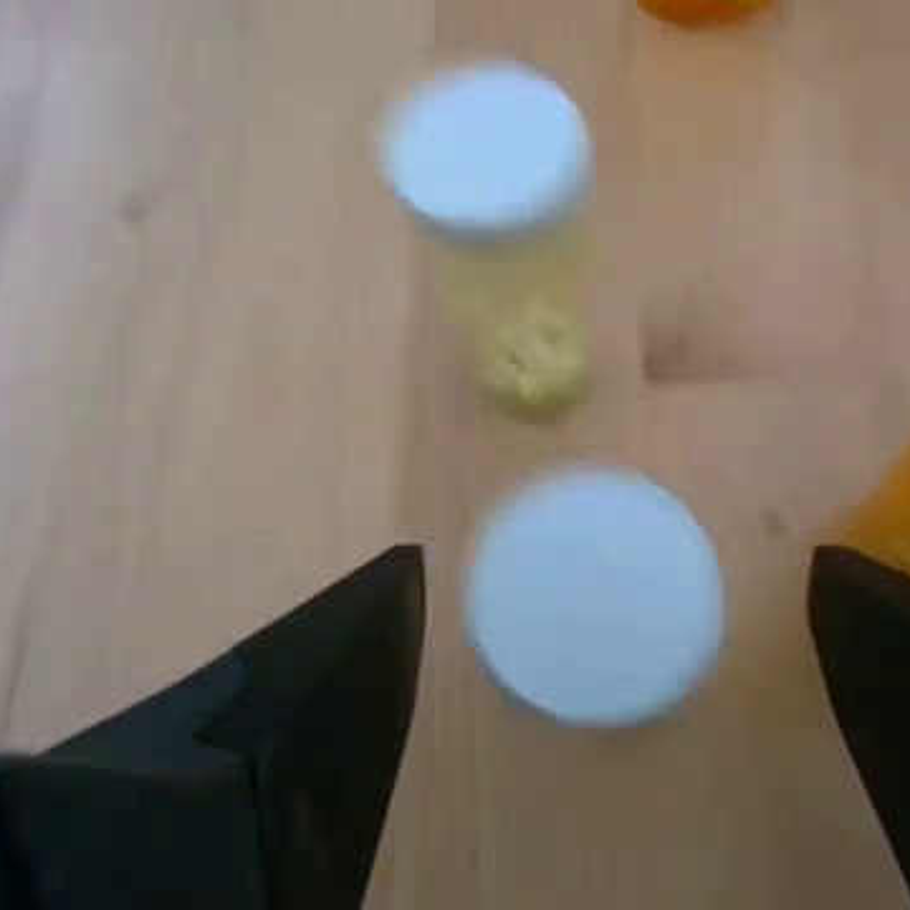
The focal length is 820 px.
Question: How far is the small bottle at <486, 135> beyond where the jaws currently end, along the gripper axis?
Answer: 1.4 centimetres

Question: How far must the arm move sideways so the gripper is aligned with the small bottle at <486, 135>?
Answer: left: 1.9 centimetres

Question: State the distance between the gripper fingertips and the white cap at <592, 577>.
1. 3.3 centimetres
2. 1.9 centimetres
3. 5.9 centimetres
Answer: 1. 3.3 centimetres

Question: In the camera on the hand, the small bottle at <486, 135> is how much up or down from the gripper center line?
1. down: 5.7 centimetres
2. up: 5.7 centimetres
Answer: 2. up: 5.7 centimetres

